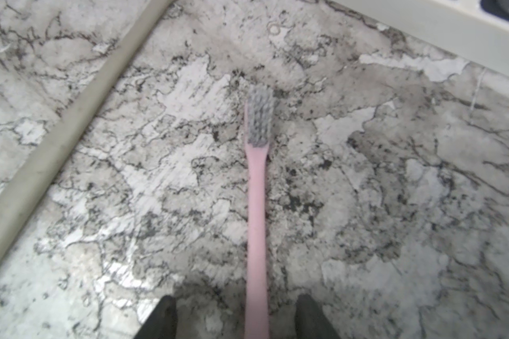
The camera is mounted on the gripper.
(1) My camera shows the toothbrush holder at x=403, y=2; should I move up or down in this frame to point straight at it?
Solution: up
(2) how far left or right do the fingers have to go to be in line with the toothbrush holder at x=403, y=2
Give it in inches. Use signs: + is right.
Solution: 2.4
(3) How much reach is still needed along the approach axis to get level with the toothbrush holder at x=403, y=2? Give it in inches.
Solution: 2.1
